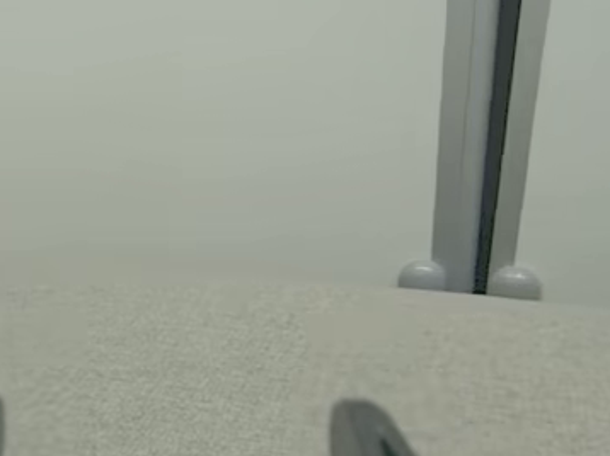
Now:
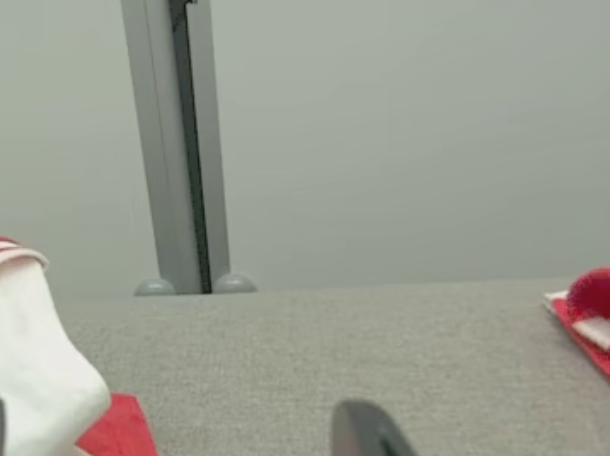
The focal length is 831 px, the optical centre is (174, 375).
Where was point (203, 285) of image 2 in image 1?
[479, 274]
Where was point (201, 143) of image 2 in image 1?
[509, 117]
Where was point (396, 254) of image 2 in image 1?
out of view
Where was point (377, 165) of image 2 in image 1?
out of view
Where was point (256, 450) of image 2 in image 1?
out of view
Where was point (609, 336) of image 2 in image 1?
out of view
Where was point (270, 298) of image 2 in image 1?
out of view
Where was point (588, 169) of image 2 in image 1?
out of view
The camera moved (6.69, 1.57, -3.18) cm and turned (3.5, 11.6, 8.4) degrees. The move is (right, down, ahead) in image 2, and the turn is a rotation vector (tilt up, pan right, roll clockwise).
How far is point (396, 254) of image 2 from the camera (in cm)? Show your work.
In image 1: out of view, so can't triangulate
Depth ≈ 68.3 cm
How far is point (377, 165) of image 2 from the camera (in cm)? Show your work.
In image 1: out of view, so can't triangulate
Depth ≈ 64.7 cm
